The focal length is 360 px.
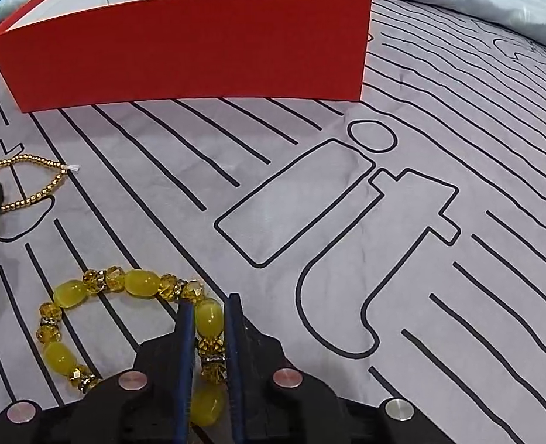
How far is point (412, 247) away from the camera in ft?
0.459

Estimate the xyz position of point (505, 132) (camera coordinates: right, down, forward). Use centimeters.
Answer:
(14.3, -5.2, 18.1)

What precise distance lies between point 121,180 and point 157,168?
1.8 cm

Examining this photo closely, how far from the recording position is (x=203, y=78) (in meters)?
0.185

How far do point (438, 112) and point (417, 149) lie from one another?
0.040m

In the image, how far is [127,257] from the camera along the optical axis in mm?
137

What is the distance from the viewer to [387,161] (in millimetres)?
166

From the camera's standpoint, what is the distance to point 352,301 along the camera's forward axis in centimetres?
12.8

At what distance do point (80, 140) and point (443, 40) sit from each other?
278 mm

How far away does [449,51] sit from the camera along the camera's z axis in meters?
0.234

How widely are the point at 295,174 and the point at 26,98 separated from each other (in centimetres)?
18.6

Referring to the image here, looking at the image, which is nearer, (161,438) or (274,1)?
(161,438)

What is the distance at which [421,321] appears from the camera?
12.2cm

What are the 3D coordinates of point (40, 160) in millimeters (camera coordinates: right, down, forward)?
(-127, -35, 169)

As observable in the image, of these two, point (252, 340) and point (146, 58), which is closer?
point (252, 340)

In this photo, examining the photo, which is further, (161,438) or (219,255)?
(219,255)

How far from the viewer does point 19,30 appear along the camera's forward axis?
0.148 meters

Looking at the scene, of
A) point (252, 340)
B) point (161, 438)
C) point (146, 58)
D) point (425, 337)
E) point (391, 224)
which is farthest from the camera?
point (146, 58)

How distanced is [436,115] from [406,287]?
110mm

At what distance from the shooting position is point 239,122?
182 mm

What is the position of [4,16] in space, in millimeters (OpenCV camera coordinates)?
(-326, -268, 309)

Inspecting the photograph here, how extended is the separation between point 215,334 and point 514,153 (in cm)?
18.4

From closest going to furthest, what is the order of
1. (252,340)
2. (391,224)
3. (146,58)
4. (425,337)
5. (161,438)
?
(161,438) → (252,340) → (425,337) → (391,224) → (146,58)
